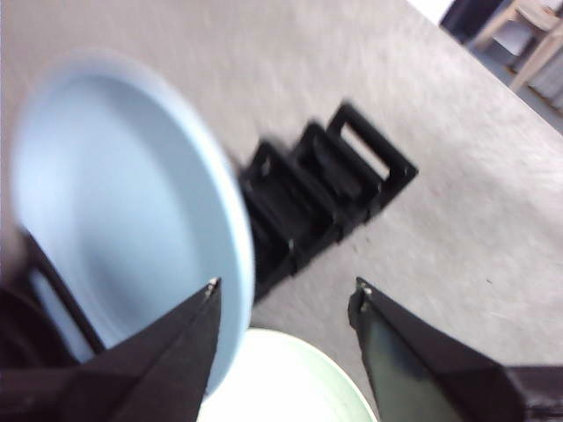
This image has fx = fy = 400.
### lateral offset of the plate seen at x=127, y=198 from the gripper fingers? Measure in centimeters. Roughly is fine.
Left 10 centimeters.

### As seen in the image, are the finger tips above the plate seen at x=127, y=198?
No.

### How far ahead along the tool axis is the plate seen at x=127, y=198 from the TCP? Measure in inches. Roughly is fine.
5 inches.

